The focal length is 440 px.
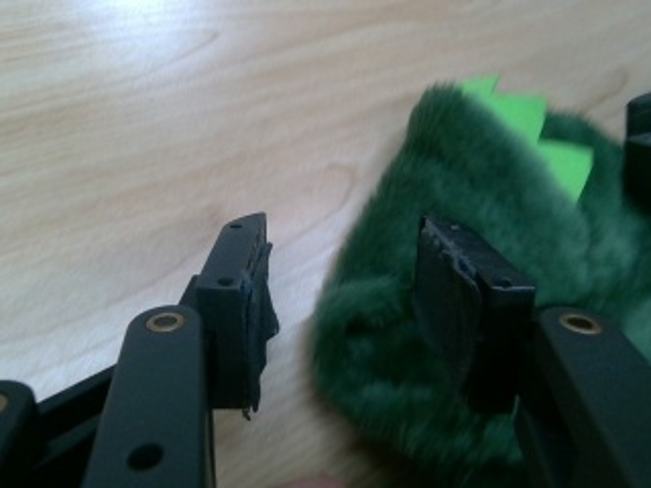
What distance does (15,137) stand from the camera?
11.3 centimetres

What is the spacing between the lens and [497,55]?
17.5 cm

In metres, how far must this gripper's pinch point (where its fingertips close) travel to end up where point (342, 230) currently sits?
0.02

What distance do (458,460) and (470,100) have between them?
0.08 m

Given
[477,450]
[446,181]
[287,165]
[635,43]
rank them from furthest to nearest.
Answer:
[635,43], [287,165], [446,181], [477,450]

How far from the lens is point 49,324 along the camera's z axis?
0.320 ft

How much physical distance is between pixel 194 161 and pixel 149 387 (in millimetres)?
85

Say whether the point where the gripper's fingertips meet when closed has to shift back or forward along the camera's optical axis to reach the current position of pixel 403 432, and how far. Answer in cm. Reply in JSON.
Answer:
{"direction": "back", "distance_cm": 2.4}

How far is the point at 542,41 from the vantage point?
0.19 metres

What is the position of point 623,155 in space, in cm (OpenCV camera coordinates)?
(8.3, -2.5, 12.8)

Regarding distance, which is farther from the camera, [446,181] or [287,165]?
[287,165]

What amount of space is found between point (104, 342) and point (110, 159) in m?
0.05

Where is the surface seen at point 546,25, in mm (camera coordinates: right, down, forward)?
(93, -92, 191)

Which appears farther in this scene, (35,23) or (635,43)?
(635,43)

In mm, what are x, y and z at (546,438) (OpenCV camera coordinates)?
(32, 28, 66)

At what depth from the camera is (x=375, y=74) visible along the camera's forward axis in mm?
155

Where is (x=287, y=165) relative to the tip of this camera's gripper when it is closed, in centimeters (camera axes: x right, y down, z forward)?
(-1.4, -3.1, 1.7)

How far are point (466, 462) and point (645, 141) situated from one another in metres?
0.09

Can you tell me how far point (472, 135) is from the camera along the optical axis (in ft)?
0.36

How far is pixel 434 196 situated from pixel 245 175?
0.05 meters

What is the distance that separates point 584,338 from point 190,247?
88mm

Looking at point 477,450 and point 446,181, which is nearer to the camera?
point 477,450

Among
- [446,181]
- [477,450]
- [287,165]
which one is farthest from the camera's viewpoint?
[287,165]

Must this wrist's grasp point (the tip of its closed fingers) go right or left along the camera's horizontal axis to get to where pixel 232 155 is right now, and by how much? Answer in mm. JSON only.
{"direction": "left", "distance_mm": 30}

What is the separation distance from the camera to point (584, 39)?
0.19m

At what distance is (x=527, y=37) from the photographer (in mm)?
185

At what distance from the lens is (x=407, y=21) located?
170mm
